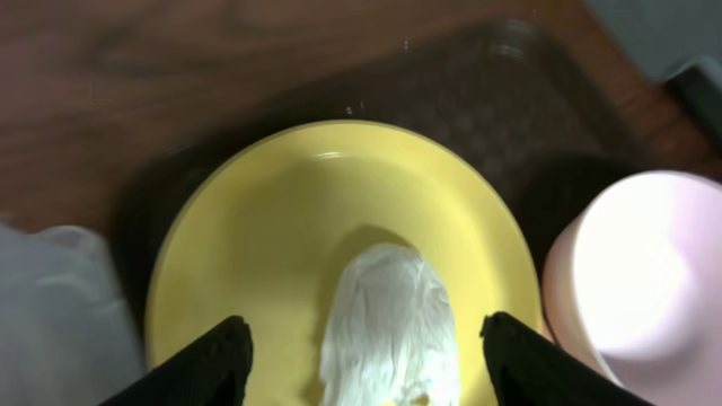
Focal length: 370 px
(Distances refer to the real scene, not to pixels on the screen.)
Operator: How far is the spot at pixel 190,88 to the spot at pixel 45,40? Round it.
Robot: I get 10 centimetres.
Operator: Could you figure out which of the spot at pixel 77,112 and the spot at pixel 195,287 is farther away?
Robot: Looks like the spot at pixel 77,112.
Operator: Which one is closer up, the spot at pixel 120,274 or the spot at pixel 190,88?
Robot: The closer one is the spot at pixel 120,274.
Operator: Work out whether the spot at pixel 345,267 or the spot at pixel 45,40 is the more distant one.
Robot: Probably the spot at pixel 45,40.
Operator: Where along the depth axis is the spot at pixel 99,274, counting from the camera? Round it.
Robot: 18 centimetres or so.
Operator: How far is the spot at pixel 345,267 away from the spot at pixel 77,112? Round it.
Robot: Around 18 centimetres, point to point.
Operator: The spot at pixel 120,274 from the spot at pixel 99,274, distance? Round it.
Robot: Just about 1 centimetre.
